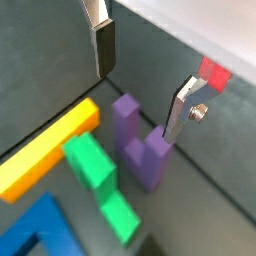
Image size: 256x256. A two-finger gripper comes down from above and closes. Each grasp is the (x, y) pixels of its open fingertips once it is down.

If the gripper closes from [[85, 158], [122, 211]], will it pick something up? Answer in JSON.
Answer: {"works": false, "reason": "finger_hits_object"}

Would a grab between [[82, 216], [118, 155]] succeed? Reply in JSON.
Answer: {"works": true}

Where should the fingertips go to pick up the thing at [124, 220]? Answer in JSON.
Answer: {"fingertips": [[89, 204], [118, 170]]}

